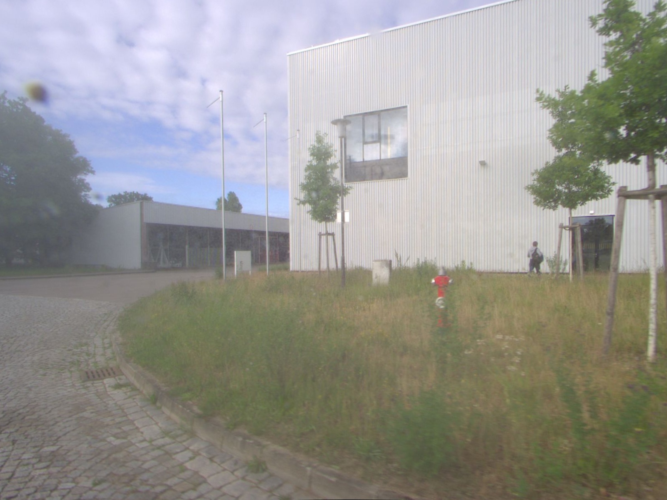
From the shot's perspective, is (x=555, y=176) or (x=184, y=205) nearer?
(x=555, y=176)

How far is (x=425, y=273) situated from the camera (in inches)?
557

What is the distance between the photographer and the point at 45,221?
3153 centimetres

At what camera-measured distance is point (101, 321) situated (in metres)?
9.89

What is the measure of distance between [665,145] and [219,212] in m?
41.1

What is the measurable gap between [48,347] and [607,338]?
365 inches

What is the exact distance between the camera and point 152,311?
991cm

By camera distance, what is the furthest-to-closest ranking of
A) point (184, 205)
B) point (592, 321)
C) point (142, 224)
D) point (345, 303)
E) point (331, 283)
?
point (184, 205) > point (142, 224) > point (331, 283) > point (345, 303) > point (592, 321)

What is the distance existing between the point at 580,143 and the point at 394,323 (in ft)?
13.7

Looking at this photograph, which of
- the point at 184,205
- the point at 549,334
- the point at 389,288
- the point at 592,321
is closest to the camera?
the point at 549,334

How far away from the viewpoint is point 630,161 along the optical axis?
5033 millimetres

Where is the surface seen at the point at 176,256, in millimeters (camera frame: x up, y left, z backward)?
(-670, 15220, -40353)

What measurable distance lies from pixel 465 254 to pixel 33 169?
28.5 meters

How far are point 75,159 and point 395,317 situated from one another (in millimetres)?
41004

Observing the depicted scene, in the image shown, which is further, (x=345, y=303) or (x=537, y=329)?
(x=345, y=303)

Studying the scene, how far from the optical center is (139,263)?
35.1 meters

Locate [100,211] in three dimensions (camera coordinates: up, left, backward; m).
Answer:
(3.26, 20.65, -37.15)

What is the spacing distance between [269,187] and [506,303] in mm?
14425

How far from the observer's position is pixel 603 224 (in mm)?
23221

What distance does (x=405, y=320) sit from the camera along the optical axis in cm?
788

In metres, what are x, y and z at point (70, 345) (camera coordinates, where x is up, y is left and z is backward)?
(-1.67, 4.80, -7.63)

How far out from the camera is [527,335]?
20.6 feet
